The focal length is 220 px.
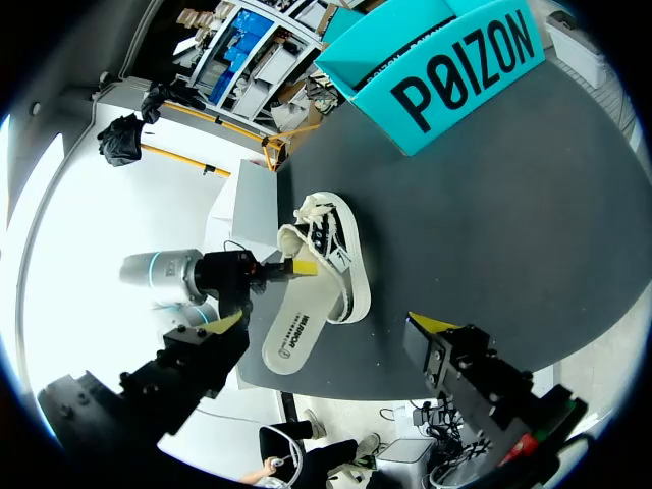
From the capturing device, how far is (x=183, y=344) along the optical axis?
6.4 cm

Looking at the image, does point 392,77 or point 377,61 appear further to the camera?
point 377,61

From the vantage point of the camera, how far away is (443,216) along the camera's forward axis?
268 millimetres

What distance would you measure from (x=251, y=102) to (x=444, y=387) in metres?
2.477

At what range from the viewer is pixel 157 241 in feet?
4.447

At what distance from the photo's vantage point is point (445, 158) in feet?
0.905

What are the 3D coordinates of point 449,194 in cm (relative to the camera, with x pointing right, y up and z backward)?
(17.4, 7.0, -26.6)

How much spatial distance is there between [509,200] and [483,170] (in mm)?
58

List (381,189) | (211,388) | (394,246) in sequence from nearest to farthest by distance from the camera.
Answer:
(211,388)
(394,246)
(381,189)

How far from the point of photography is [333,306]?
324 mm

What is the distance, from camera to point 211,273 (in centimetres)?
28.8

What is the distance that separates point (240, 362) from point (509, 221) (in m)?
0.851

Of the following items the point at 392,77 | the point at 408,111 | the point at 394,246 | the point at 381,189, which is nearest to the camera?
the point at 392,77

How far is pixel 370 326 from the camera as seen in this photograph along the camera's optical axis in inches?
12.60

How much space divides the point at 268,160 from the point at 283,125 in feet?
2.035

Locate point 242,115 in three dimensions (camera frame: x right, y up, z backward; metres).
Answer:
(-0.940, 1.412, -1.942)

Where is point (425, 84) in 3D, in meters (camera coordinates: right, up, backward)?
(0.130, 0.212, -0.205)

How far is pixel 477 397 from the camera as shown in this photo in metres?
0.039

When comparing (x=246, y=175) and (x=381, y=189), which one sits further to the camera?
(x=246, y=175)

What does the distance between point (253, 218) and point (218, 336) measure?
1.670 ft

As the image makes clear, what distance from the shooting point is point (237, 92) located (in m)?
1.627

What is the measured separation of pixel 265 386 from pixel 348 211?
546 mm
